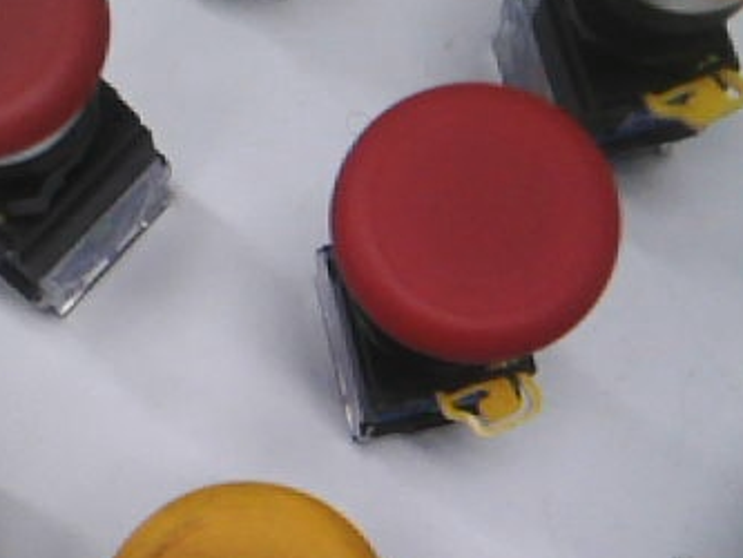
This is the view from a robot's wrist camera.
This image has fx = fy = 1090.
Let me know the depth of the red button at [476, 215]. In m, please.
0.143 metres.
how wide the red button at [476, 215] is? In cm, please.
3.8 centimetres.
